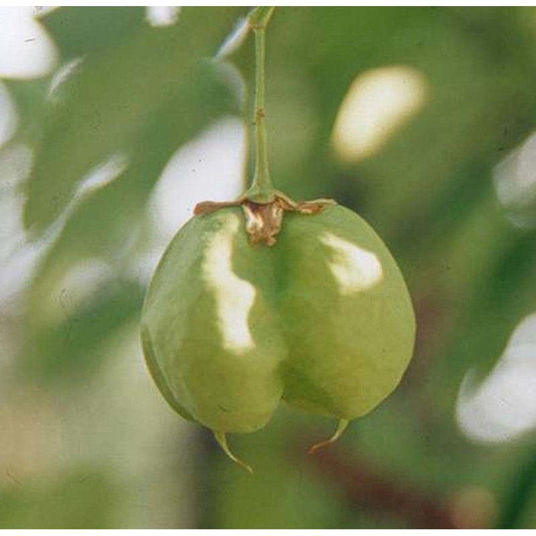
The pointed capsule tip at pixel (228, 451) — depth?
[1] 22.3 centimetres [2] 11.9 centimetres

1

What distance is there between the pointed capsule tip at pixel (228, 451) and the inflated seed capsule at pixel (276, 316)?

1.7 centimetres

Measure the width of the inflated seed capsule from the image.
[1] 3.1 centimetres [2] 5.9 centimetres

1

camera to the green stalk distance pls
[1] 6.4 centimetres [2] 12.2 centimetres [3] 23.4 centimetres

3

